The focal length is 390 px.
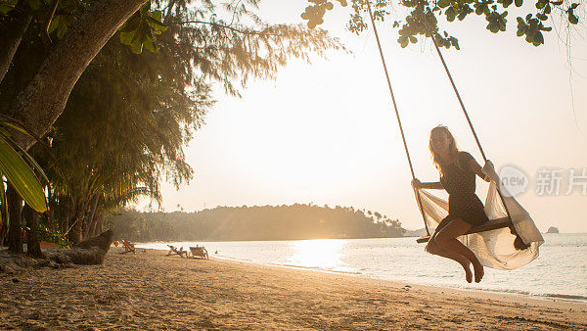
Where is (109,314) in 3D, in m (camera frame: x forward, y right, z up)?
(3.37, -1.53, -1.25)

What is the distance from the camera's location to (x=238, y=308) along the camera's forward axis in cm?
430

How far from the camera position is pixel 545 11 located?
3.75m

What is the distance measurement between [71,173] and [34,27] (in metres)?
2.43

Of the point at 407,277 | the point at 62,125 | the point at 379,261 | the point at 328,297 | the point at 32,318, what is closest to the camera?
the point at 32,318

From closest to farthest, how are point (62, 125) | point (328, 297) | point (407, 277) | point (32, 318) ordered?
point (32, 318) < point (62, 125) < point (328, 297) < point (407, 277)

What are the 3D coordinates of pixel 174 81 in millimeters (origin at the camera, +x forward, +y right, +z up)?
(6683, -1919, 1356)

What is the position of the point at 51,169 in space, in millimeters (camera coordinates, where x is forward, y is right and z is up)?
(8185, -4742, -106)

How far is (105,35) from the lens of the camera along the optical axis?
7.52 feet

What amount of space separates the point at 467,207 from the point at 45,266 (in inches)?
264

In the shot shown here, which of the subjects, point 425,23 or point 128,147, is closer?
point 425,23

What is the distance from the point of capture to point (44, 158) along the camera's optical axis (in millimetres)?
7248

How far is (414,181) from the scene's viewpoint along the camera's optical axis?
4607 millimetres

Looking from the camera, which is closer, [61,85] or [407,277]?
[61,85]

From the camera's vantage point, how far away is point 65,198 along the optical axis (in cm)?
1522

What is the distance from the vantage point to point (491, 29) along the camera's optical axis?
4014mm

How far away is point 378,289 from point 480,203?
17.0ft

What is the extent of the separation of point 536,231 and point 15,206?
27.7ft

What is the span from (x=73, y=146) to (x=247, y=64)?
3124mm

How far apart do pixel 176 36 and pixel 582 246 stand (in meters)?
62.3

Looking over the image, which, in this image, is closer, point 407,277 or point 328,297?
point 328,297

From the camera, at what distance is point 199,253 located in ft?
72.9

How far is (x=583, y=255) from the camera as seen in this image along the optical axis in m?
33.1
